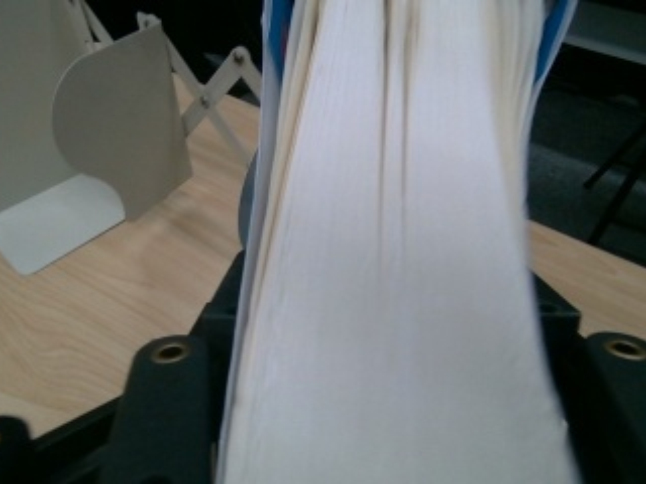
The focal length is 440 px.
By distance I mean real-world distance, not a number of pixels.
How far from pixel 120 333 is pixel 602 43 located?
1.844 meters

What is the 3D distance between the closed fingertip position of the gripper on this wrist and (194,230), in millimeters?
293

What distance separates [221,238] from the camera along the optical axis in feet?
1.226

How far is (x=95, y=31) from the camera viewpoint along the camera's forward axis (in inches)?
13.31

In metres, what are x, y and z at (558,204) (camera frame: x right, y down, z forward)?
(0.747, -0.118, 1.371)

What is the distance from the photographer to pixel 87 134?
0.290m

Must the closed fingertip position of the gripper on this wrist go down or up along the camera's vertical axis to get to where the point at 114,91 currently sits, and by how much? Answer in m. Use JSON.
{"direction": "up", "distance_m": 0.106}

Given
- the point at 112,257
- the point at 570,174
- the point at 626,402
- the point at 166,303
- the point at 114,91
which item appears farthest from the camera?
the point at 570,174

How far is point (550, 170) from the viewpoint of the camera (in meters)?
1.482

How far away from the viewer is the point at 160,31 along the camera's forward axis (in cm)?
29.9

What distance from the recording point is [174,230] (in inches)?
14.92

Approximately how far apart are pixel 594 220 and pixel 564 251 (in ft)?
3.729

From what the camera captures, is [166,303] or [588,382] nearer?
[588,382]

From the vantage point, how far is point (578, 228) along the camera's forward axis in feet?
4.273

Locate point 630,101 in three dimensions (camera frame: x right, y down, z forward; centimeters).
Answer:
(126.4, -57.6, 175.8)

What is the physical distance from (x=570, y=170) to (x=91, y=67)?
5.165ft

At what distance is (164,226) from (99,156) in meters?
0.090

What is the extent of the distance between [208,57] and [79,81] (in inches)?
62.17

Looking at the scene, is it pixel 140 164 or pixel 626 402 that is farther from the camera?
pixel 140 164

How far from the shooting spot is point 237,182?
0.422 meters

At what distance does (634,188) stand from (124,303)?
1632 millimetres

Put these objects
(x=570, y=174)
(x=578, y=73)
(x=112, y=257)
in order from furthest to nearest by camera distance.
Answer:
(x=578, y=73)
(x=570, y=174)
(x=112, y=257)

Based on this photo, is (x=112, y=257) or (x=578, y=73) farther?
(x=578, y=73)

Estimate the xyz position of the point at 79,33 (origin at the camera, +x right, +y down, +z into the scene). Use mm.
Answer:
(-190, -163, 344)

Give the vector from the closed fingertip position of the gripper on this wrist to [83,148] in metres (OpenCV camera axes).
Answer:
(-0.169, -0.069, 0.180)

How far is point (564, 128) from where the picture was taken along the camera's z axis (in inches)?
65.21

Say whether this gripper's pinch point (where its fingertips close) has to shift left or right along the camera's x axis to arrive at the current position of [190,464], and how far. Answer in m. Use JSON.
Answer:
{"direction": "left", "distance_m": 0.026}
